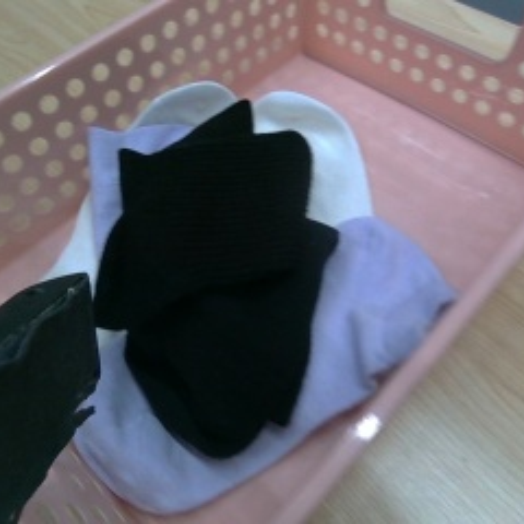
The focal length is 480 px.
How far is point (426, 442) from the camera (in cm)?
19.8
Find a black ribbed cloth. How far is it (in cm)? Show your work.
Pixel: (217, 254)
Edge pixels: (104, 255), (316, 294)
Apparent size = sqrt((316 - 104)^2 + (294 - 255)^2) = 216 px
Actual size: about 9.1 cm
Distance = focal length * actual size / apparent size = 480 * 9.1 / 216 = 20.2 cm
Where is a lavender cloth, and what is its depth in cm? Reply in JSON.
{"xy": [387, 291], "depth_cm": 22.2}
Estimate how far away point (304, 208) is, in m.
0.231
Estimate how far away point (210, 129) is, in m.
0.251
